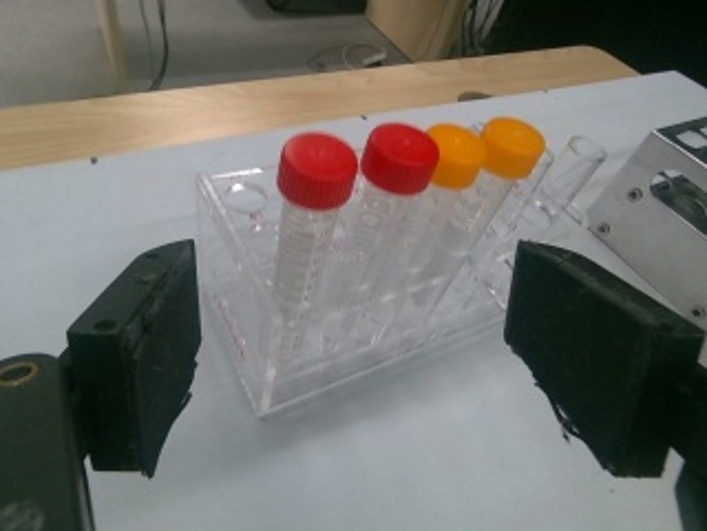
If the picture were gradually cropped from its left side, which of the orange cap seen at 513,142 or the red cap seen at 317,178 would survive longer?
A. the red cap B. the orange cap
B
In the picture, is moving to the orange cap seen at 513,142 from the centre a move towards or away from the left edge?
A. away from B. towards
A
